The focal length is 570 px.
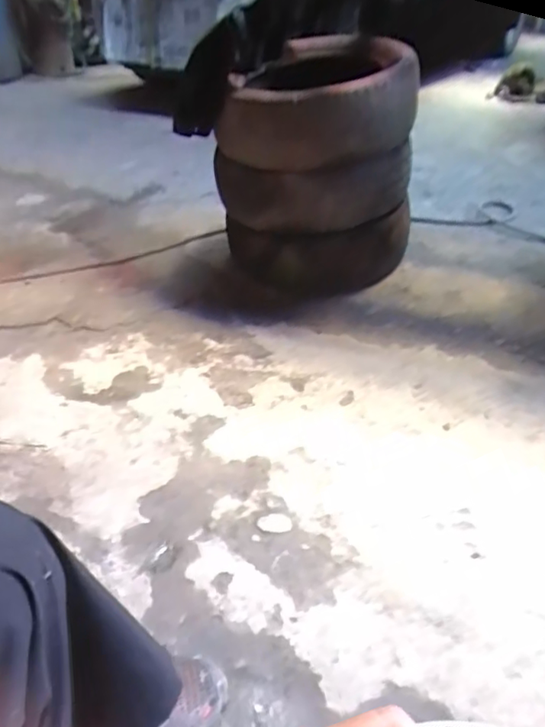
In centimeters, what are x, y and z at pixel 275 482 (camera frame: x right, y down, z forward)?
(0.5, 21.9, 106.1)

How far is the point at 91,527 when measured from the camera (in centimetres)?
98.7

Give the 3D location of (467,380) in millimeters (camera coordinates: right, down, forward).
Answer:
(437, 38, 1286)

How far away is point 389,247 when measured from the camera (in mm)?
1583

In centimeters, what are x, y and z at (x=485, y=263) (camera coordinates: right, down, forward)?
(61.2, -28.9, 165.1)

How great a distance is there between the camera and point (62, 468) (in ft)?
3.59

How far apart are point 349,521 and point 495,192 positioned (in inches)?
57.24

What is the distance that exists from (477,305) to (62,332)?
109.7cm

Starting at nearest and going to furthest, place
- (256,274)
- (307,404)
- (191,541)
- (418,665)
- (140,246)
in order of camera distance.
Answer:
(418,665) < (191,541) < (307,404) < (256,274) < (140,246)

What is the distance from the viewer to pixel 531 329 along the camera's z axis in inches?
54.55

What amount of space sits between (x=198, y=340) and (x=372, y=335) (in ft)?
1.47

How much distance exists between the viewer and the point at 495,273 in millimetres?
1624

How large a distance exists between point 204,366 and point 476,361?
64.6cm

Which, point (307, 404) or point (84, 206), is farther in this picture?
point (84, 206)

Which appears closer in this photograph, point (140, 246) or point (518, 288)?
point (518, 288)

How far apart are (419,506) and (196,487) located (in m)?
0.40

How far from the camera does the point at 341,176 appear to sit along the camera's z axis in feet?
4.57

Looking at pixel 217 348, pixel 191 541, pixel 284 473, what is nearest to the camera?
pixel 191 541

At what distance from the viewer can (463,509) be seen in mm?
1001

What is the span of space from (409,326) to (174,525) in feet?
2.71

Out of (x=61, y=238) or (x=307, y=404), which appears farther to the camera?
(x=61, y=238)

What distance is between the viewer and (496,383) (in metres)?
1.26

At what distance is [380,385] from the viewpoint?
1287 mm
